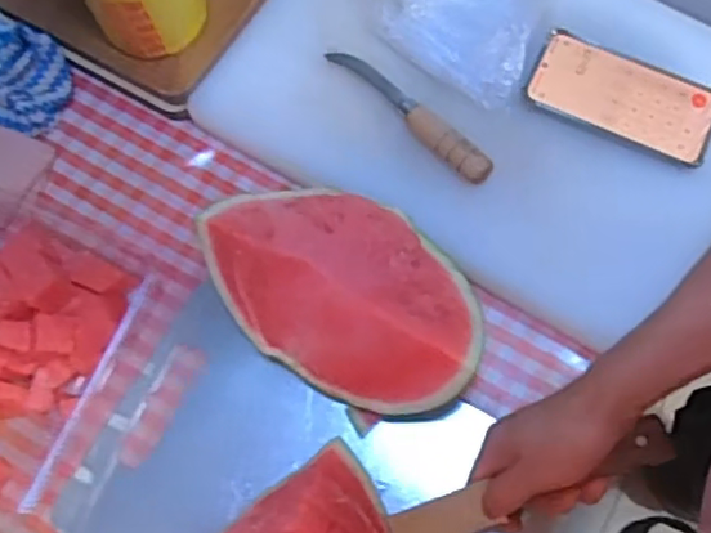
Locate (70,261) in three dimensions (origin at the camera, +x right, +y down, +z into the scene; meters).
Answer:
(-0.231, -0.004, 0.663)

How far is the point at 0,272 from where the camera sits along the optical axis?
634 mm

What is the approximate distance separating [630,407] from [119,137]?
1.616ft

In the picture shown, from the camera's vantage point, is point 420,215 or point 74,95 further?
point 74,95

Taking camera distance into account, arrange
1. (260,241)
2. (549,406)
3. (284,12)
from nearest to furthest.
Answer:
(549,406)
(260,241)
(284,12)

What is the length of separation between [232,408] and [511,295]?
0.790 feet

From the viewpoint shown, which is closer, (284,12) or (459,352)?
(459,352)

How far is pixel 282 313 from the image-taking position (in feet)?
1.961

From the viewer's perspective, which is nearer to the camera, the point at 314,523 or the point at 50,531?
the point at 314,523

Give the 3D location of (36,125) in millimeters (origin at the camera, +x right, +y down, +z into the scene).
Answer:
(-279, -124, 720)

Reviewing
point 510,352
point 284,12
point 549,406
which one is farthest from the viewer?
point 284,12

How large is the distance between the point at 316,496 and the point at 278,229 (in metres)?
0.188

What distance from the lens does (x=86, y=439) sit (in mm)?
646

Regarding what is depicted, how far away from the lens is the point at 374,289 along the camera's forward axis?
559mm

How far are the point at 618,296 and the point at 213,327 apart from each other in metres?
0.326

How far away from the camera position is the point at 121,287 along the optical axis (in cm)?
66.2

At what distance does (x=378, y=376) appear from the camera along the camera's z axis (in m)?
0.570

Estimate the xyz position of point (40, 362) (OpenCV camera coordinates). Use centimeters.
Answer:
(-24.6, 7.5, 64.1)

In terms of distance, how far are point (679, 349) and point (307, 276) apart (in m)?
0.251

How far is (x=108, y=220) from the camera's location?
70.0 centimetres

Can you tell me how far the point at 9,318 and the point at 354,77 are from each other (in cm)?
33.6

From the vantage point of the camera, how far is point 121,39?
2.231 ft

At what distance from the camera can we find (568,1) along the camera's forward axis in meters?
0.664
